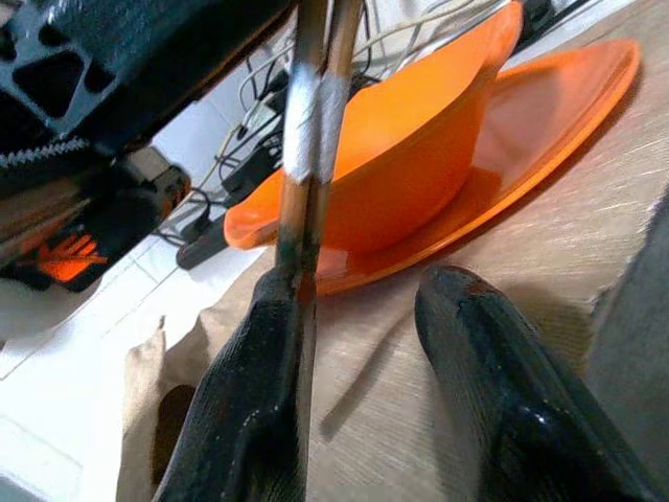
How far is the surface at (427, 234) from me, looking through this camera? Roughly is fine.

about 189 mm

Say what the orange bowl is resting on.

The orange bowl is resting on an orange plate.

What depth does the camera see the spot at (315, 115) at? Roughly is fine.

about 94 mm

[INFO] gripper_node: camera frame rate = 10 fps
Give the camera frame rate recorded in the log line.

10 fps

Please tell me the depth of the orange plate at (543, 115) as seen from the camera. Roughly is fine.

about 200 mm

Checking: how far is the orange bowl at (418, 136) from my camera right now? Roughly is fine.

about 155 mm

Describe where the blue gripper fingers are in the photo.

The gripper fingers are black, not blue, and they are at the bottom of the photo.

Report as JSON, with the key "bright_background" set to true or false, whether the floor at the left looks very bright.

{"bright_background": true}

